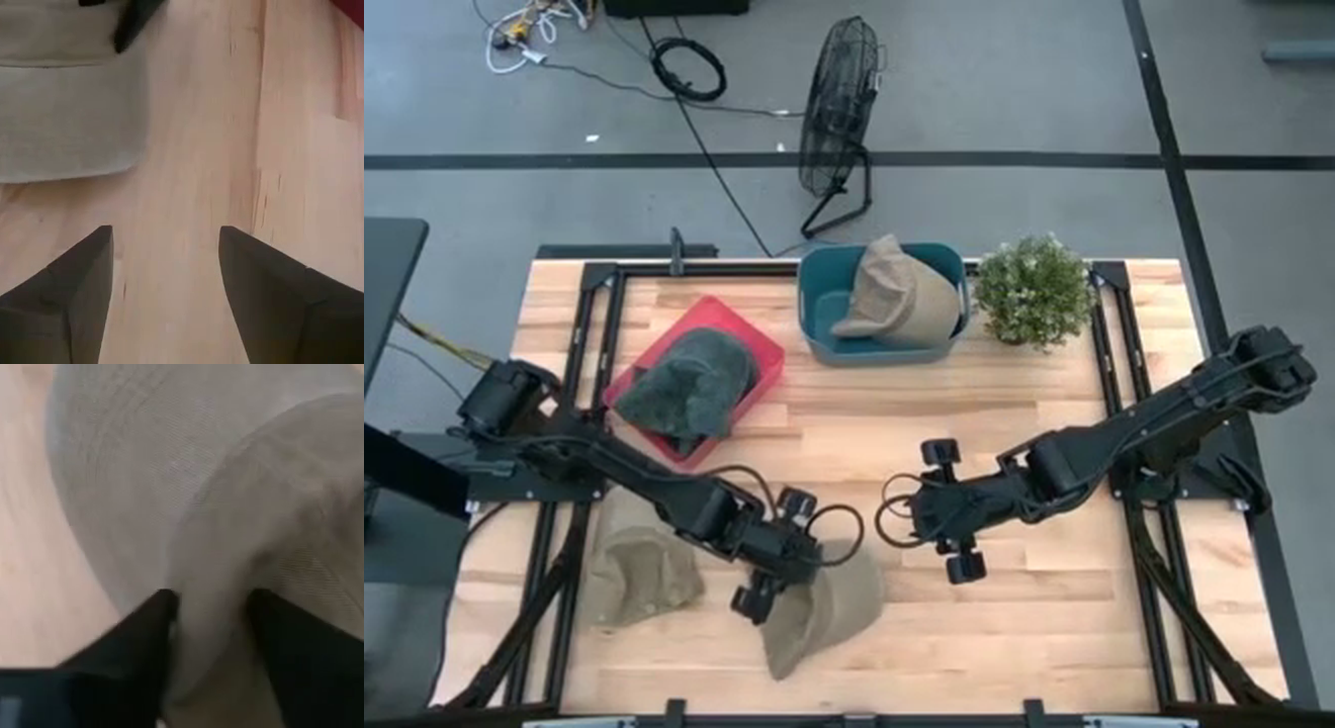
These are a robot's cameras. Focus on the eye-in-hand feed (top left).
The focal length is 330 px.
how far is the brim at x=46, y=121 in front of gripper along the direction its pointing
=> 11.5 centimetres in the pointing direction.
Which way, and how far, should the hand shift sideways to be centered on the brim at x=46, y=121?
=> Something like 7.0 centimetres left.
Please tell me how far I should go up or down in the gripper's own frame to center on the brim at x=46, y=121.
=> Jog 1.9 centimetres up.
